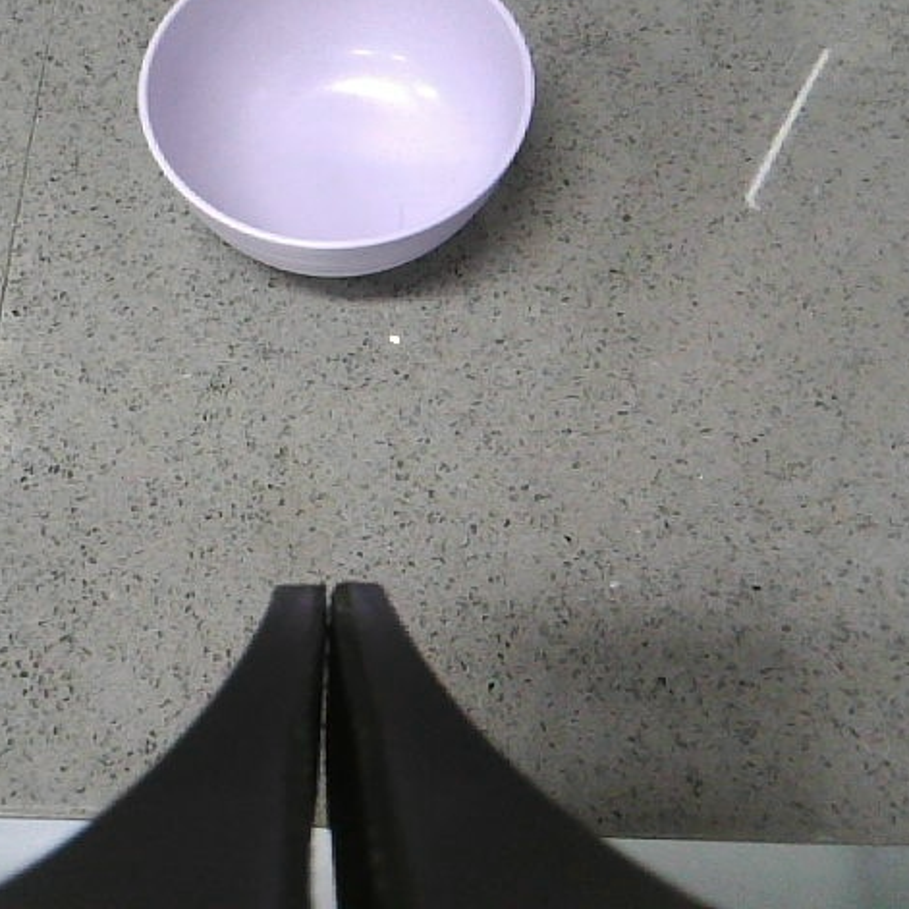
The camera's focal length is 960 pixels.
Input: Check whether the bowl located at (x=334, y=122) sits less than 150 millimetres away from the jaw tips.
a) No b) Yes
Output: a
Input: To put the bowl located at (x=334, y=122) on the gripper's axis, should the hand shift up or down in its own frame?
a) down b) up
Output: b
